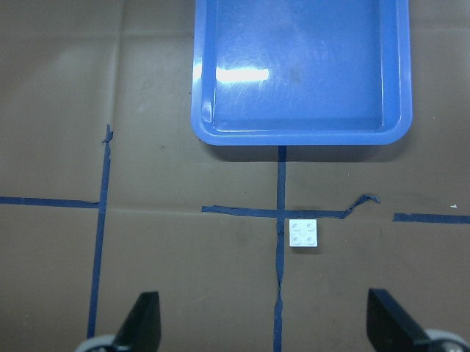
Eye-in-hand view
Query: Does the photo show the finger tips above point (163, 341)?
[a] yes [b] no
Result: a
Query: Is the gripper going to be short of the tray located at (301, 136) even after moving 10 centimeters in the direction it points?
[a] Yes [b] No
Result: a
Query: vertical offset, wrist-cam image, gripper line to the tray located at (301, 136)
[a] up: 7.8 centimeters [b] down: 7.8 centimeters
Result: a
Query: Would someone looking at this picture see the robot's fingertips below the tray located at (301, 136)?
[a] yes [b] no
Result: a
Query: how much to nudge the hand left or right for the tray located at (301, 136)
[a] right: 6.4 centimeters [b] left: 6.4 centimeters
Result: a
